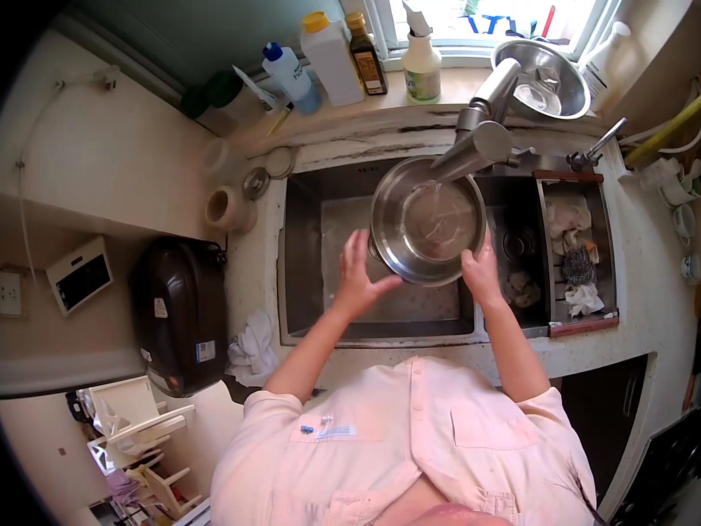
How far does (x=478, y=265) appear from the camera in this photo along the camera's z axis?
371 mm

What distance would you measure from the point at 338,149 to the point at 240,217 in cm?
27.3

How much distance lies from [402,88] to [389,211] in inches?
11.31

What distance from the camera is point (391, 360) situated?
0.521m

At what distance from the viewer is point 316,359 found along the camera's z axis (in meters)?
0.410

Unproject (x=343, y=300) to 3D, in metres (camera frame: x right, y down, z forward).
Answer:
(-0.011, 0.060, 0.439)

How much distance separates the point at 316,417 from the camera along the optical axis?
282 mm

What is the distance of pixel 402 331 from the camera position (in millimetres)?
738

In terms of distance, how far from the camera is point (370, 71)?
43.4 cm

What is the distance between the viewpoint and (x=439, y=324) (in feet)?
2.320

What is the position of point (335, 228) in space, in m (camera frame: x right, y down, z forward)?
(-0.045, -0.106, 0.818)

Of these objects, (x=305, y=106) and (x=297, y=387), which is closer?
(x=297, y=387)

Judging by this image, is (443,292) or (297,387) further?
(443,292)

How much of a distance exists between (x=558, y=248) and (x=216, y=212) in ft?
2.585

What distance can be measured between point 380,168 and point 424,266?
0.891ft

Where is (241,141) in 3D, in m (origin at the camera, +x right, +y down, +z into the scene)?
(-0.299, -0.321, 0.624)

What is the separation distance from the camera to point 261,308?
0.612 meters

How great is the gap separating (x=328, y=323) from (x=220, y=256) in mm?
362

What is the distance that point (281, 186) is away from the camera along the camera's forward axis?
2.073 feet

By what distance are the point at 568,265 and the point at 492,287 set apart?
1.017ft
